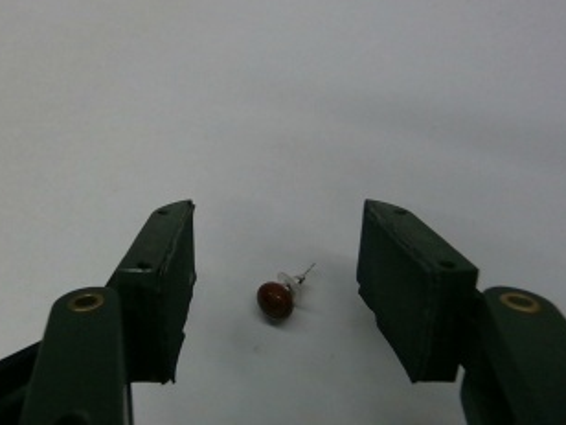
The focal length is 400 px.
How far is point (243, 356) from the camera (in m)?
0.11
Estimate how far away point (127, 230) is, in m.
0.14
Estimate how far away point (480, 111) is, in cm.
14.4
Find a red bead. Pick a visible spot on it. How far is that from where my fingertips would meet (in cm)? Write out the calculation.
Where the fingertips would meet: pixel (275, 227), depth ≈ 11.2 cm
Red bead: pixel (274, 298), depth ≈ 11.3 cm
Ahead = object depth - fingertip depth = 11.3 - 11.2 = 0.1 cm
Right of the fingertips ≈ 0.0 cm
Down from the fingertips ≈ 2.0 cm
Straight-line distance = sqrt(ahead^2 + right^2 + down^2) = sqrt(0.1^2 + 0.0^2 + 2.0^2) = 2.0 cm
